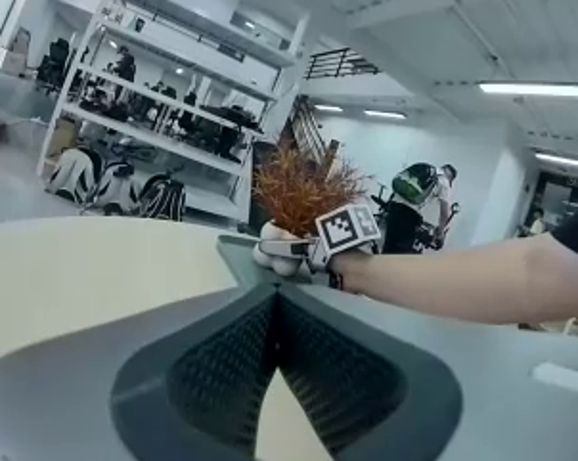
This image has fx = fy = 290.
Operator: What's the z-distance of point (x=523, y=153) from the camera? Reply in plain English.
Robot: The distance between the lens and point (x=523, y=153) is 4.31 meters.
Operator: What's the z-distance of point (x=389, y=41) from the camera? Reply in plain English.
Robot: The distance between the lens and point (x=389, y=41) is 3.19 meters.
Operator: What's the z-distance of point (x=456, y=35) from the camera? Reply in plain English.
Robot: The distance between the lens and point (x=456, y=35) is 2.47 meters.
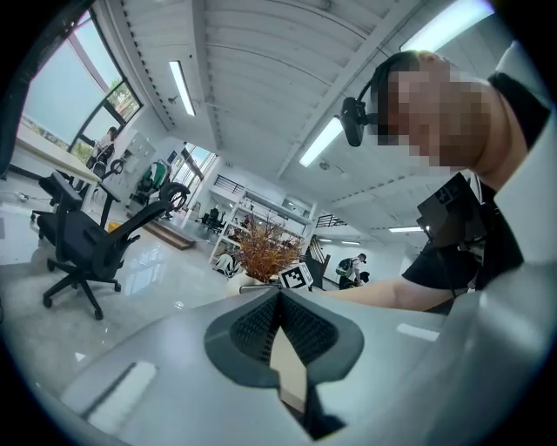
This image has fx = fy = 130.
Operator: What's the z-distance of point (x=376, y=182) from the camera? Reply in plain English.
Robot: The distance between the lens and point (x=376, y=182) is 2.31 meters.
Operator: What's the z-distance of point (x=382, y=253) from the camera? Reply in plain English.
Robot: The distance between the lens and point (x=382, y=253) is 4.21 meters.
Operator: What's the z-distance of point (x=184, y=192) from the camera? Reply in plain English.
Robot: The distance between the lens and point (x=184, y=192) is 0.74 meters.
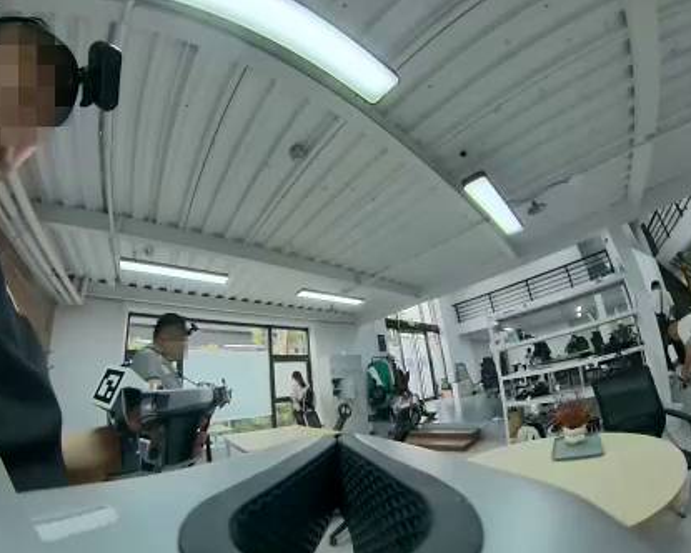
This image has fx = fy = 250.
Operator: What's the z-distance of point (x=302, y=152) from the camera? Reply in plain English.
Robot: The distance between the lens and point (x=302, y=152) is 1.80 meters.
Operator: What's the z-distance of point (x=283, y=94) from the camera? Reply in plain English.
Robot: The distance between the lens and point (x=283, y=94) is 1.38 meters.
Operator: What's the z-distance of point (x=332, y=129) from the camera? Reply in plain English.
Robot: The distance between the lens and point (x=332, y=129) is 1.66 meters.
